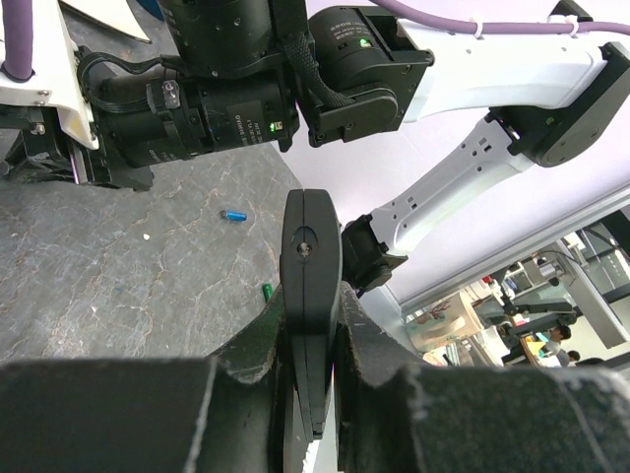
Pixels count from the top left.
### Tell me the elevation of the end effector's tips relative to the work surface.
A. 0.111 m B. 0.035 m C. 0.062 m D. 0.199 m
D. 0.199 m

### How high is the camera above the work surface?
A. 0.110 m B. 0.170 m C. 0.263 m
C. 0.263 m

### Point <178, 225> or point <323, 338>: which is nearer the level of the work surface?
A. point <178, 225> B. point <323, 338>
A. point <178, 225>

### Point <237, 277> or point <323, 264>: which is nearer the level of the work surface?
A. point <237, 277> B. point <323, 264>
A. point <237, 277>

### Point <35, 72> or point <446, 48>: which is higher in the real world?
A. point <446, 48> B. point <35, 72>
A. point <446, 48>

